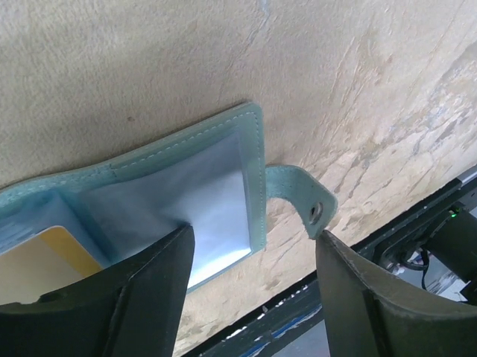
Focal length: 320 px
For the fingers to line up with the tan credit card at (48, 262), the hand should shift 2.7 inches left.
